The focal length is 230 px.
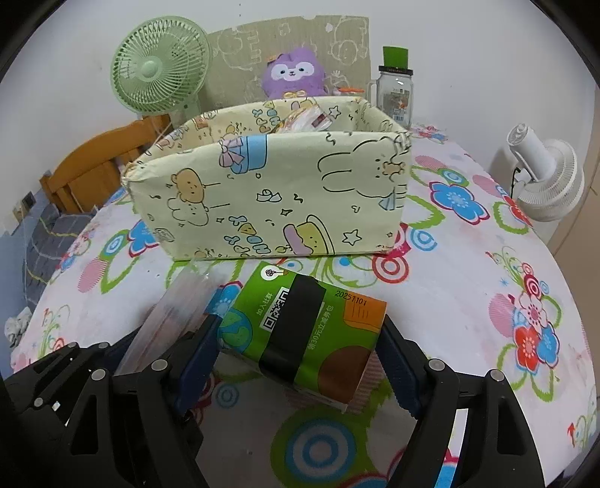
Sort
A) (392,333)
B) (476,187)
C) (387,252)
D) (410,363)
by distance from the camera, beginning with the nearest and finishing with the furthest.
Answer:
(410,363)
(392,333)
(387,252)
(476,187)

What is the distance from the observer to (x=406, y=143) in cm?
10.7

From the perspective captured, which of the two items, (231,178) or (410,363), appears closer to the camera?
(410,363)

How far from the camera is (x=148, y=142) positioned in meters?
0.53

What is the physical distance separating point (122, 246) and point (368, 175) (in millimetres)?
280

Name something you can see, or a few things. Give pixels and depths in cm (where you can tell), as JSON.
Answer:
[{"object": "purple plush toy", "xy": [293, 75], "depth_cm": 36.4}, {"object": "white fan", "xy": [548, 176]}, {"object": "green-lidded jar", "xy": [396, 94], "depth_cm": 33.8}, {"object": "flowered tablecloth", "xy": [469, 285], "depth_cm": 14.5}, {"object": "green tissue pack", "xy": [304, 334], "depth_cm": 9.8}]

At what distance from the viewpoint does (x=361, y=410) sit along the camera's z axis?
0.10m

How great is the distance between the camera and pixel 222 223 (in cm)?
15.1

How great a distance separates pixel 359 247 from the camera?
0.17m

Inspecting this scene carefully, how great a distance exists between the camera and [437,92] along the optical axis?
0.41 m

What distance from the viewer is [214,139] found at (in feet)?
0.79

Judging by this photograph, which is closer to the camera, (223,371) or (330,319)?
(330,319)

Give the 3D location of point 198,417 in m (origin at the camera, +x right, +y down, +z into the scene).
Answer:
(-0.060, 0.097, 0.105)

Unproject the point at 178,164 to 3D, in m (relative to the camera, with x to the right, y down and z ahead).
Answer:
(-0.071, -0.055, 0.115)

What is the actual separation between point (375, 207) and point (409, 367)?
10.0 cm

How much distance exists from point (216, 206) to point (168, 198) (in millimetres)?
35

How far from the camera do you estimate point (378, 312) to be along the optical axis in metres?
0.10

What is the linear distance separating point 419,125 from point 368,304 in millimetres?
535
